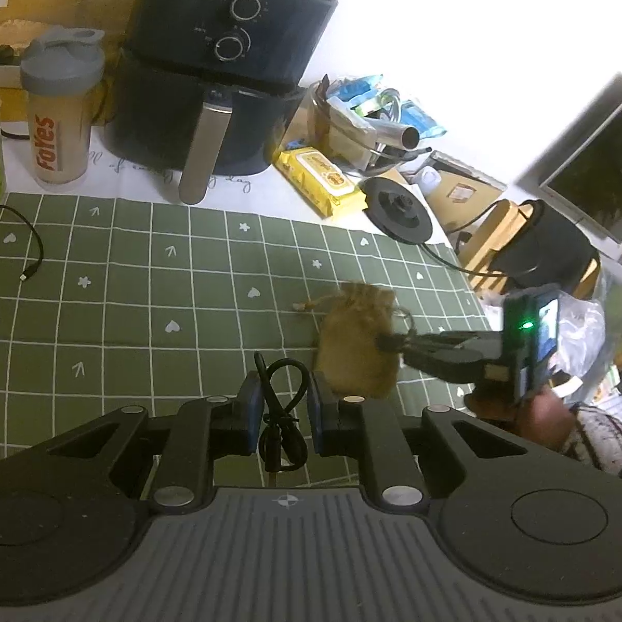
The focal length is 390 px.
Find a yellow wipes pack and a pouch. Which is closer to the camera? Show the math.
Yellow wipes pack: at (320, 180), depth ≈ 55.8 cm
Pouch: at (357, 346), depth ≈ 42.4 cm
Depths: 42.4 < 55.8
Closer to the camera: pouch
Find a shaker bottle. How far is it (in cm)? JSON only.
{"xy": [62, 107], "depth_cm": 30.9}
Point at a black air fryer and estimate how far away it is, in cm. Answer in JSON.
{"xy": [222, 76], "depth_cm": 40.2}
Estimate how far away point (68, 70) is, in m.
0.28
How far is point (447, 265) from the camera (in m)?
0.64
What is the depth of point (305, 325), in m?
0.46
